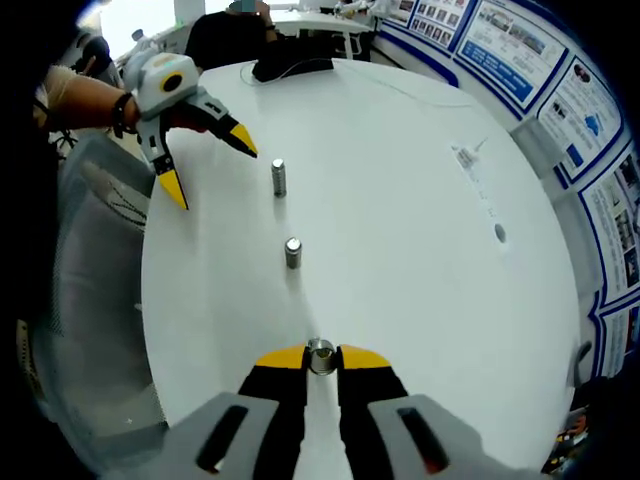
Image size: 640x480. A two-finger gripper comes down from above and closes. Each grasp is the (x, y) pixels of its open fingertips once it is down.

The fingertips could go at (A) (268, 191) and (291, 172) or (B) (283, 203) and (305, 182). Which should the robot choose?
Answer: A

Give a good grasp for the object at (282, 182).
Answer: [[264, 182], [294, 179]]

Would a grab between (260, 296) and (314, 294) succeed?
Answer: No

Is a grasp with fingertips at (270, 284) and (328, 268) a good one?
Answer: No

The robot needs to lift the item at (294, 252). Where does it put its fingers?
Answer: [[275, 256], [311, 256]]

